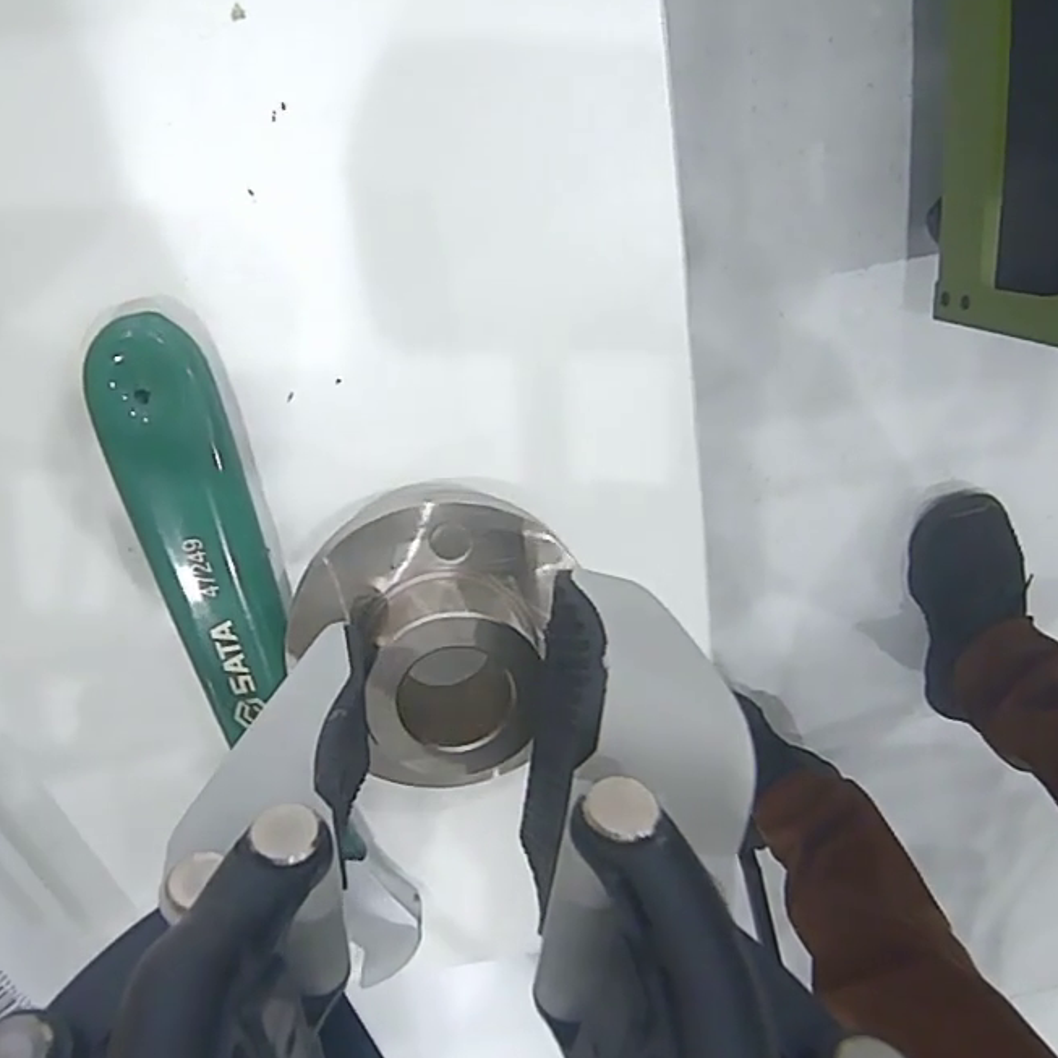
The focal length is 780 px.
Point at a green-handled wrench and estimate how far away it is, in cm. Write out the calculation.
Pixel: (187, 546)
Edge pixels: (140, 543), (255, 499)
Apparent span = sqrt((255 - 140)^2 + (543 - 499)^2) = 123 px
Actual span ≈ 2.1 cm
Distance = focal length * actual span / apparent span = 780 * 2.1 / 123 = 13.3 cm
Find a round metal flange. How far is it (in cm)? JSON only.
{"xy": [443, 595], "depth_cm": 12.3}
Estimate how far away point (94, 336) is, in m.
0.126
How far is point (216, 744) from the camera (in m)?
0.166
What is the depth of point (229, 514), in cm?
13.3
